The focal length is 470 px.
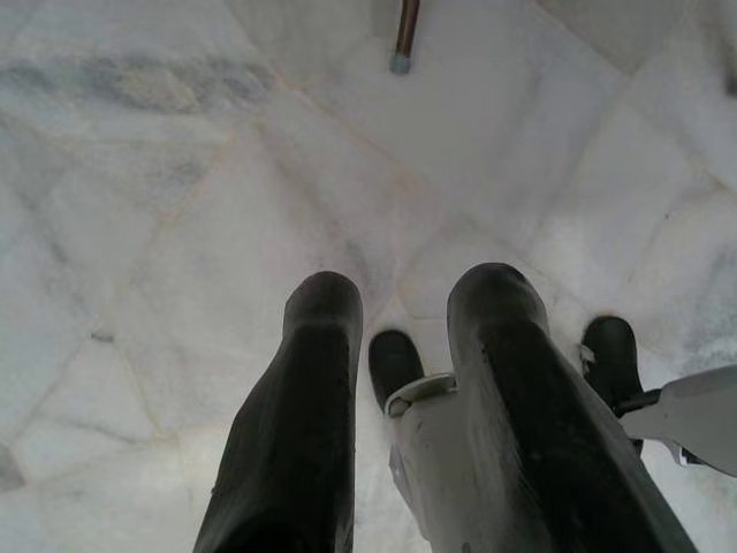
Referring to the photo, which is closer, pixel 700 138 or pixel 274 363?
pixel 274 363

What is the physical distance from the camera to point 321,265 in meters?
0.610

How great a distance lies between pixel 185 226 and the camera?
1.998 ft

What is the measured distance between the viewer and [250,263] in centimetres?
61.0

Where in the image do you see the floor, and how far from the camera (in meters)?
(137,207), 0.609 meters

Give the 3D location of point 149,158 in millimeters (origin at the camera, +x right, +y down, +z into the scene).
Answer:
(-293, -153, 608)

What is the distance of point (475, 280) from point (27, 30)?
77.5 cm

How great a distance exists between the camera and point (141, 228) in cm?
61.0

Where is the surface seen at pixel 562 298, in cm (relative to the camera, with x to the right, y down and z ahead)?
(25.5, 3.2, 61.7)

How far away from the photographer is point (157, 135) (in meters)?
0.608

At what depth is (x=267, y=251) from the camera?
1.999 ft

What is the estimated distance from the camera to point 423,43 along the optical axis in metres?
0.604

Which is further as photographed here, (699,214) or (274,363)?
(699,214)

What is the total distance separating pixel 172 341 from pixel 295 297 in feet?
1.884

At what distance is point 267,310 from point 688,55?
0.650m

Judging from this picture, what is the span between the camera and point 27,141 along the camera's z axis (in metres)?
0.610

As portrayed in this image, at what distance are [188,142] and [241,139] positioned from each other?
0.070 m
